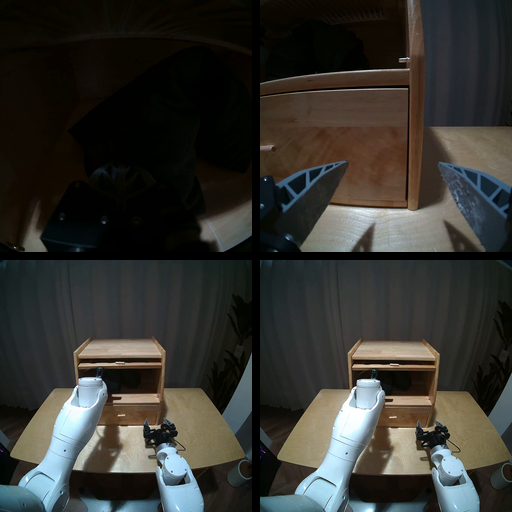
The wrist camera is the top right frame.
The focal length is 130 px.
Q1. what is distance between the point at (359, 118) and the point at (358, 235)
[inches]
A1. About 5.2in, straight-line.

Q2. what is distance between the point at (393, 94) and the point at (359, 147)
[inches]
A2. About 2.7in, straight-line.

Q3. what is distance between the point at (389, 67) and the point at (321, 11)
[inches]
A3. About 8.2in, straight-line.

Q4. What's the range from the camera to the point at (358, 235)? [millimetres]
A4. The camera is 137mm from the point at (358, 235).

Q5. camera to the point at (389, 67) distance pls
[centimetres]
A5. The camera is 35.6cm from the point at (389, 67).

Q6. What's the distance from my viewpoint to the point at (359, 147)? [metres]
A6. The depth is 0.144m.

